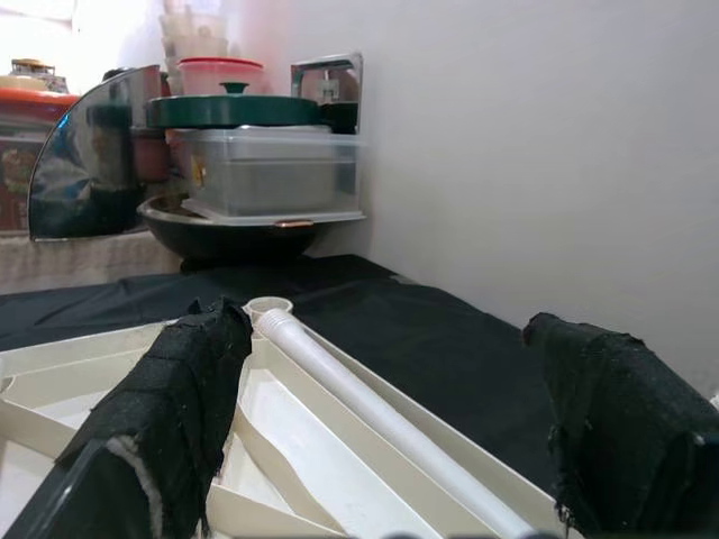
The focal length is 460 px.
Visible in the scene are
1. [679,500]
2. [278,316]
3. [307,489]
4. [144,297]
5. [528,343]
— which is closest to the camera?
[679,500]

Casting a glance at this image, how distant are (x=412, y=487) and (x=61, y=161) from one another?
3.260 ft

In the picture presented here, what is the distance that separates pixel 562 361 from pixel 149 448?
75 mm

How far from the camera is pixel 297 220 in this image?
0.80 metres

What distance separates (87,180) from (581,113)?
0.97 meters

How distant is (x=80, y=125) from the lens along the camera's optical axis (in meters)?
0.96

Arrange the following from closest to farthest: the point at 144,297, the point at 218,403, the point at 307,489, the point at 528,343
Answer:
the point at 218,403 < the point at 528,343 < the point at 307,489 < the point at 144,297

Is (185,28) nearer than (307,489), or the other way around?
(307,489)

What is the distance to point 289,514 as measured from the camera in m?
0.28

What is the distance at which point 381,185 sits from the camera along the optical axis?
869mm

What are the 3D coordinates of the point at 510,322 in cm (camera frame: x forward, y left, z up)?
(67.2, -21.9, -8.1)

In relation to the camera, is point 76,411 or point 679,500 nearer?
point 679,500

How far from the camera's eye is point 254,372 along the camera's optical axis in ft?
1.55

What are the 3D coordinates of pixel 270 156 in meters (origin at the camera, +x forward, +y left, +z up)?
(0.771, 0.157, 0.190)

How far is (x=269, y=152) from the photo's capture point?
767 millimetres

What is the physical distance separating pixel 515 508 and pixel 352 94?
0.77 metres

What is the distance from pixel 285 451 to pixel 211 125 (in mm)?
610

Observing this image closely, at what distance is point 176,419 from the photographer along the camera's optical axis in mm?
68

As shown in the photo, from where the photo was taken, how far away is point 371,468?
0.35 meters

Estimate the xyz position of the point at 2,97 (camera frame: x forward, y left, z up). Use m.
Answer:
(0.877, 0.698, 0.333)

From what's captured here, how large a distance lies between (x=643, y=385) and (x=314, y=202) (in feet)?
2.62

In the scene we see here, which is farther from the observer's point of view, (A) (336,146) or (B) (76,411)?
(A) (336,146)

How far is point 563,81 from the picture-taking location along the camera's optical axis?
22.42 inches
